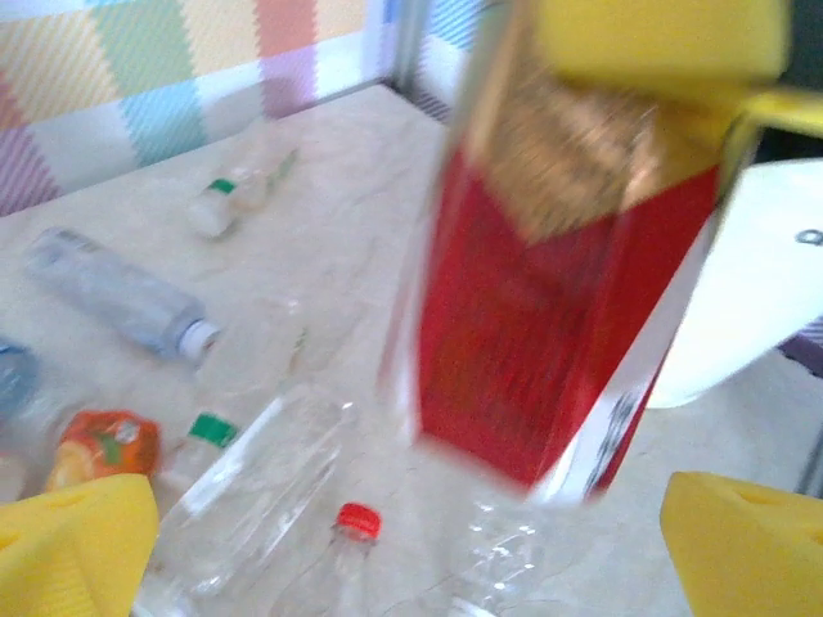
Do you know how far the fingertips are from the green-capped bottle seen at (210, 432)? 29.3 centimeters.
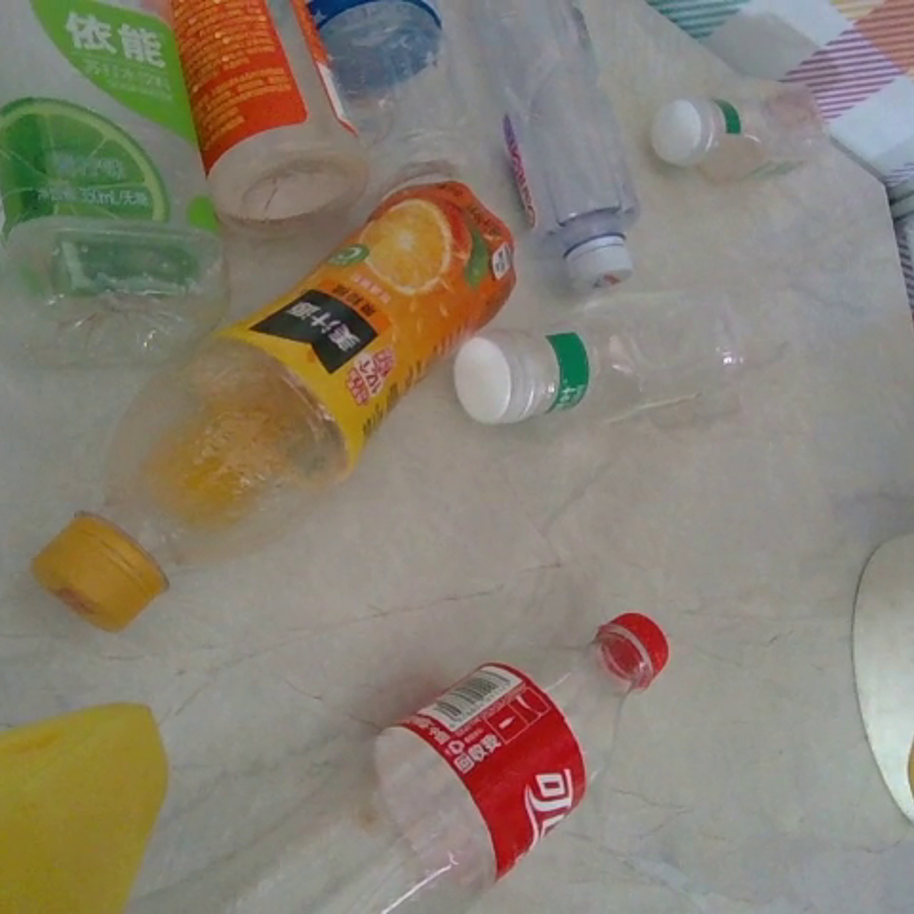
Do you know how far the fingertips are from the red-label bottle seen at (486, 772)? 15.6 centimeters.
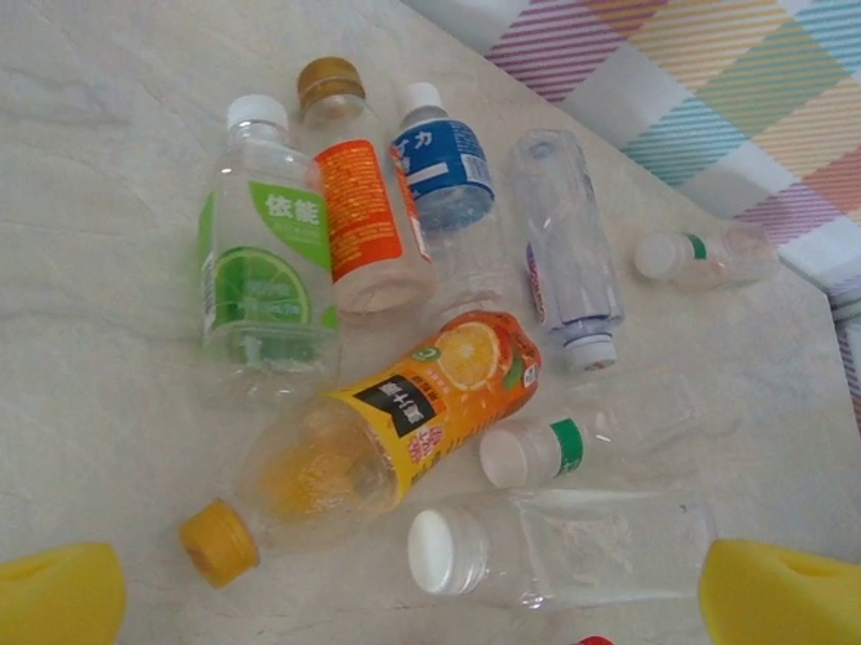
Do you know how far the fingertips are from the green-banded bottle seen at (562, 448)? 25.1 centimeters.
